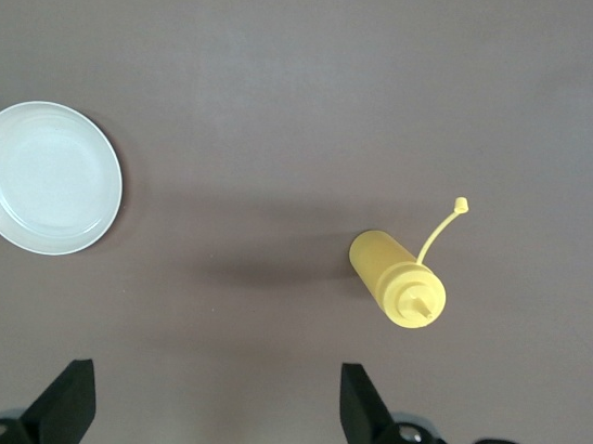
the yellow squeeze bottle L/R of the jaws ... Right
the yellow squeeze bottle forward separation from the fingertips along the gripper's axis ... 16.0 centimeters
